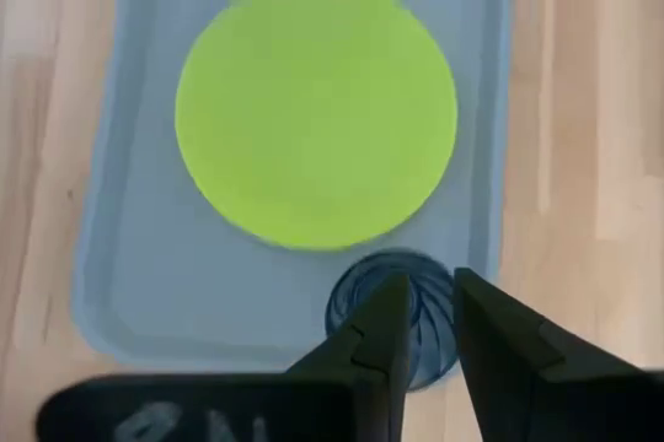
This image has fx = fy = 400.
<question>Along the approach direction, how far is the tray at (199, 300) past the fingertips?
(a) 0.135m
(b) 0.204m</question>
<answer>b</answer>
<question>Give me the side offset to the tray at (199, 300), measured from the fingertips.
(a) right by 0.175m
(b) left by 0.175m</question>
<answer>b</answer>
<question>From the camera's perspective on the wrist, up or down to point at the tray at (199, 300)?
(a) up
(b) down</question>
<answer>b</answer>
